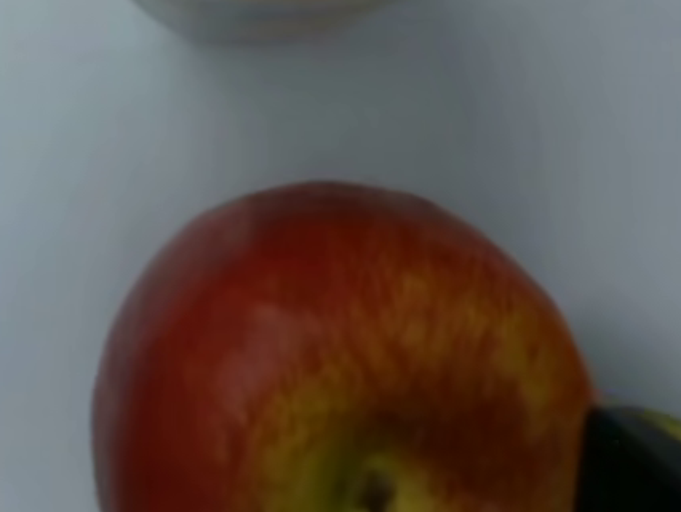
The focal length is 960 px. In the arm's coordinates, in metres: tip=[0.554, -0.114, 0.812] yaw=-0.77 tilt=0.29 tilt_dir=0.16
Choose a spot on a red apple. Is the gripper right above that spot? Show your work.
Red apple: pixel (336, 388)
Where the gripper would land: (237, 444)
Error right in the image ≈ 0.014 m
Error up in the image ≈ 0.008 m
Image right, in the arm's axes = (cos(yaw), sin(yaw)) = (cos(-0.77), sin(-0.77)) = (0.718, -0.696)
Image up, in the arm's axes = (-sin(yaw), cos(yaw)) = (0.696, 0.718)
Move = error right × image right + error up × image up = 0.014 × (0.718, -0.696) + 0.008 × (0.696, 0.718) = (0.016, -0.004) m
Goal = tip + move = (0.554, -0.114) + (0.016, -0.004) = (0.570, -0.118) m
Distance to move = √(0.016² + (-0.004)²) = 0.016 m
Lined up (within 0.02 m)? 0.016 < 0.02, so yes
